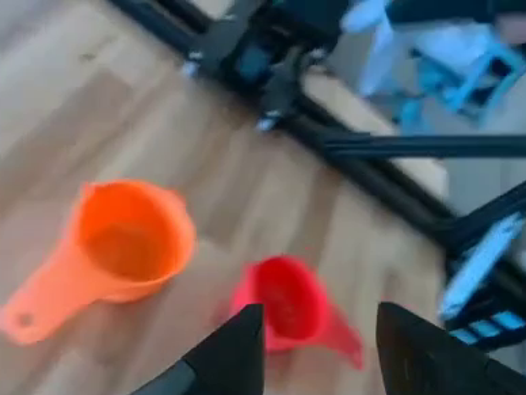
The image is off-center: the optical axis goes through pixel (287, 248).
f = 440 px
how far away is the orange cup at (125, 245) from the gripper's fingertips in x, y and z? use m and camera axes x right, y down, z forward, measuring from the fingertips. Answer: (-0.143, -0.022, 0.254)
what's the x/y/z offset of the handle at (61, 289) from the fingertips in m? camera axes: x right, y down, z forward Answer: (-0.152, 0.007, 0.166)
